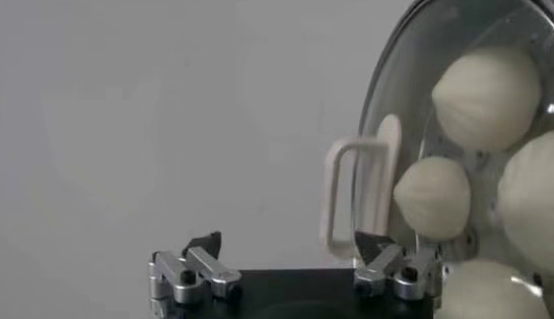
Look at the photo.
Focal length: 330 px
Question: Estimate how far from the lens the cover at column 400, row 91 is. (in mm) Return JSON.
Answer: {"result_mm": 316}

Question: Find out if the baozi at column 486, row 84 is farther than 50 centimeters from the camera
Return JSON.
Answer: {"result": false}

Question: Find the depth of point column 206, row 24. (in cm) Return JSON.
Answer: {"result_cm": 51.7}

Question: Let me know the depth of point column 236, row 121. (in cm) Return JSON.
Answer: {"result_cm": 53.7}

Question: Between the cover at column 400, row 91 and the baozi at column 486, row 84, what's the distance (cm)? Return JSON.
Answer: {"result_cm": 9.2}

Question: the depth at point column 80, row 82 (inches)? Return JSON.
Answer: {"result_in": 20.2}

